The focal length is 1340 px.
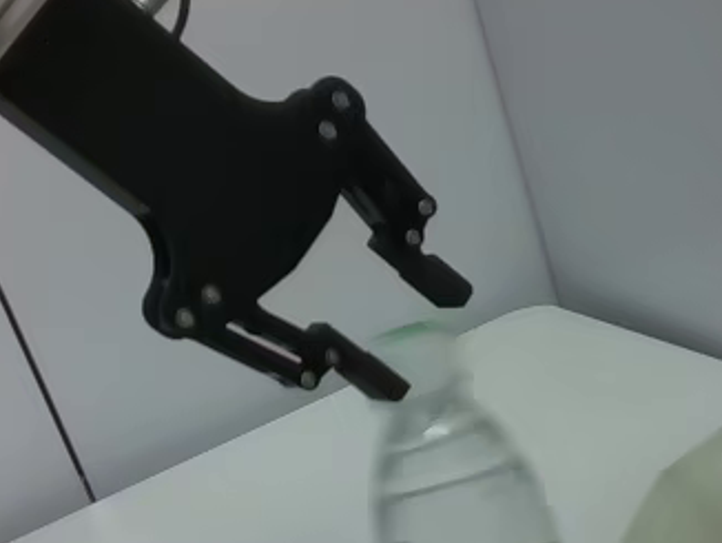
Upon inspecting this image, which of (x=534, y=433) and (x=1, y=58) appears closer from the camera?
(x=1, y=58)

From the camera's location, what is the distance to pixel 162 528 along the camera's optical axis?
2.607 ft

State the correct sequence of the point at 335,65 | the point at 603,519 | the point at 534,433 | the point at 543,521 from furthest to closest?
the point at 335,65
the point at 534,433
the point at 603,519
the point at 543,521

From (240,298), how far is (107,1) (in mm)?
84

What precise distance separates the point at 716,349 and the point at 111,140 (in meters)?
0.524

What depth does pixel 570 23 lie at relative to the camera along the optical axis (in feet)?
2.653

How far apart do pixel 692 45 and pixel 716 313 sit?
0.165 meters

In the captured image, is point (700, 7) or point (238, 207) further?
point (700, 7)

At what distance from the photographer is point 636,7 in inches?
28.87

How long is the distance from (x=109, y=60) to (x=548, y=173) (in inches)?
23.62

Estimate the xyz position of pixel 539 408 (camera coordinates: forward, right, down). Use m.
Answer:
(0.789, 0.106, 0.081)

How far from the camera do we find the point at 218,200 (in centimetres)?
36.4

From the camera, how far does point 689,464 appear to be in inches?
21.80

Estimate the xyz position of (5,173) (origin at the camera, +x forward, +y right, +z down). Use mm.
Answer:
(837, -216, -58)

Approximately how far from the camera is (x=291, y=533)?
2.414ft

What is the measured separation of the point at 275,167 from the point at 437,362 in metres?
0.091

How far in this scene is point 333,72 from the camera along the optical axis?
89.9 cm

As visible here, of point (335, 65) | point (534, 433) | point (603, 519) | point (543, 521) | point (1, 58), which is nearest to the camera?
point (1, 58)

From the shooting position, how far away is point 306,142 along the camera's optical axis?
37.1 cm

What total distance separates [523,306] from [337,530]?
0.311 metres

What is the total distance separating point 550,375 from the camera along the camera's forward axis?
2.722ft

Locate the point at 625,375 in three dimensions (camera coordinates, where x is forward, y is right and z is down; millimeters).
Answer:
(794, 158, 62)

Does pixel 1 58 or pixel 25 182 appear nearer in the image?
pixel 1 58
